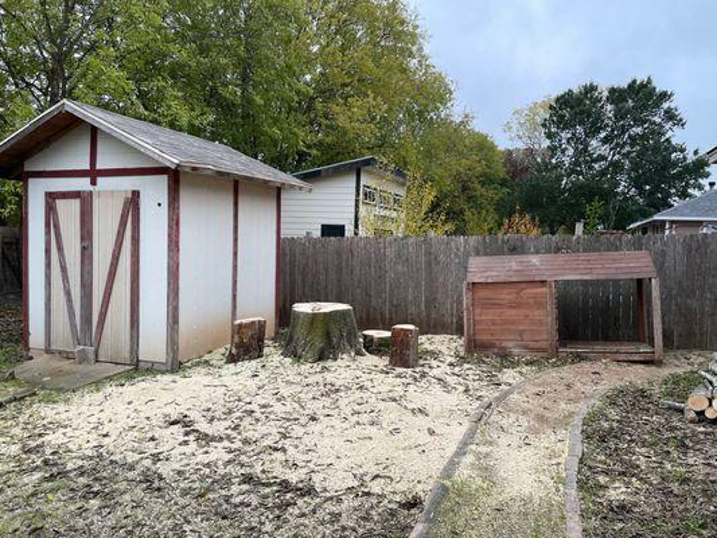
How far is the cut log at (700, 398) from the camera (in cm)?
523.4
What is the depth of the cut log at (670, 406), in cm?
556.4
